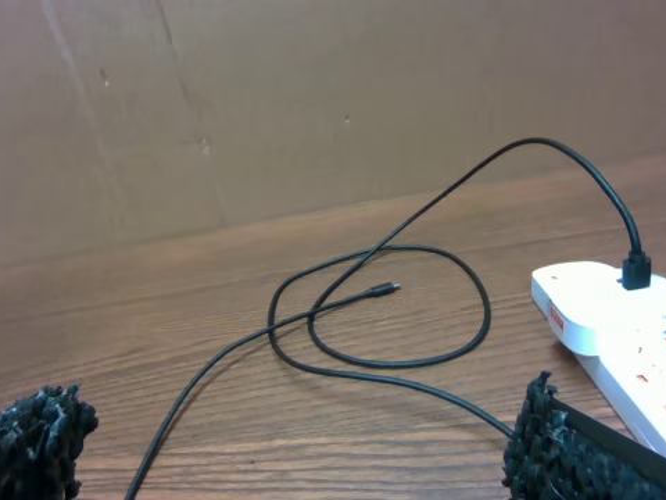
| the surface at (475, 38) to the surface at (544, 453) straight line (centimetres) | 54.2 |
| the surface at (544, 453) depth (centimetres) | 8.8 |
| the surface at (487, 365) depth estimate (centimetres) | 32.8 |
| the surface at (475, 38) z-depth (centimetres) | 53.2 |
